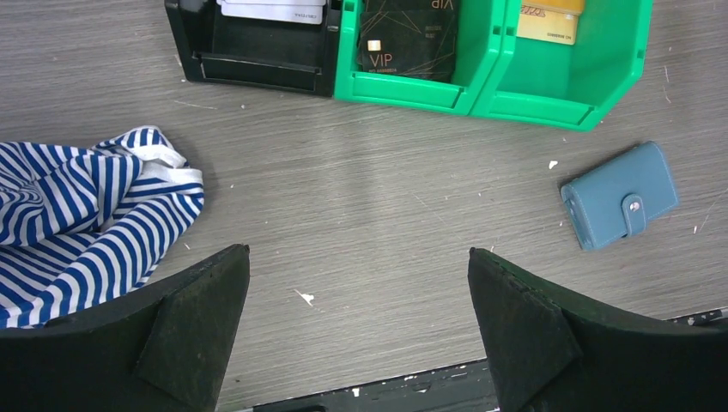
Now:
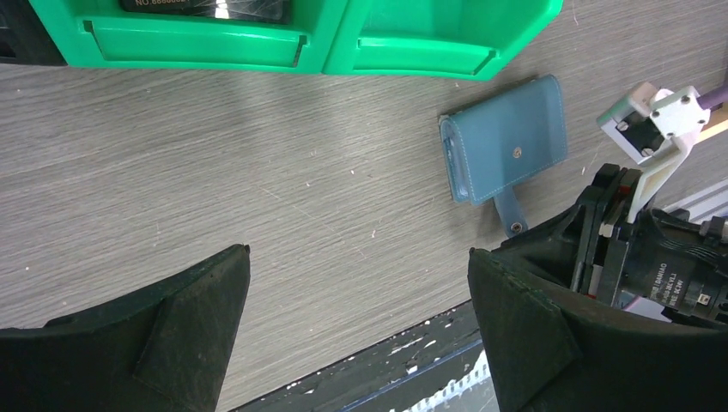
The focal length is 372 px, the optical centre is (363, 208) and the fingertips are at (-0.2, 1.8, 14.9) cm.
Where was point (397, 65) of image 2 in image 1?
[520, 113]
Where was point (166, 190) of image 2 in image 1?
[355, 185]
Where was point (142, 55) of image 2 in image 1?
[371, 94]
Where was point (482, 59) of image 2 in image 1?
[583, 113]
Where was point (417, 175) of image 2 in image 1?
[531, 205]
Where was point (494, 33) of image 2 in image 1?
[591, 94]
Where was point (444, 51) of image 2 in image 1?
[554, 105]
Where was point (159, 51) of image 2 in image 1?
[380, 92]
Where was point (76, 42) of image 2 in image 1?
[344, 83]
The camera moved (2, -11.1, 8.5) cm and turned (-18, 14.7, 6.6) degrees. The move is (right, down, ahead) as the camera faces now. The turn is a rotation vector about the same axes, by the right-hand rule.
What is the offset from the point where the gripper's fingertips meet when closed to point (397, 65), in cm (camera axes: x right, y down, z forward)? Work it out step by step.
Same point in image 1: (520, 113)
Lens distortion: small
Corrected for the turn = (520, 113) rotated by (18, -14.7, -6.6) degrees = (411, -29)
Shift in y = -29 - 65 = -94 px
Pixels from centre = -29 - 208 = -237 px
Depth = (focal length * move down - pixels from centre * move ahead) / shift = (372 * (-11.1) - (-237) * 8.5) / (-94) = (-4129.2 - (-2014.5)) / (-94) = -2114.7 / (-94) = 22.5 cm
Right of the camera = (x - centre x) * depth / focal length = (397 - 363) * 22.5 / 372 = 2.1 cm
Down from the camera = (y - centre y) * depth / focal length = (65 - 208) * 22.5 / 372 = -8.6 cm
From the fingertips = (right, down, depth) - fingertips = (2.1, -8.6, 22.5) - (-0.2, 1.8, 14.9) = (2.3, -10.4, 7.6) cm
Would the fingertips close on that exact spot? no
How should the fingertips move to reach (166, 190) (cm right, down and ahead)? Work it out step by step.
Same point in image 1: (355, 185)
Lens distortion: small
Corrected for the turn = (355, 185) rotated by (18, -14.7, -6.6) degrees = (242, 64)
Shift in y = 64 - 190 = -126 px
Pixels from centre = 64 - 208 = -144 px
Depth = (focal length * move down - pixels from centre * move ahead) / shift = (372 * (-11.1) - (-144) * 8.5) / (-126) = (-4129.2 - (-1224)) / (-126) = -2905.2 / (-126) = 23.1 cm
Right of the camera: about -12.4 cm
Down from the camera: about -1.2 cm
From the fingertips = (right, down, depth) - fingertips = (-12.4, -1.2, 23.1) - (-0.2, 1.8, 14.9) = (-12.2, -3.0, 8.2) cm
Would the fingertips close on that exact spot? no
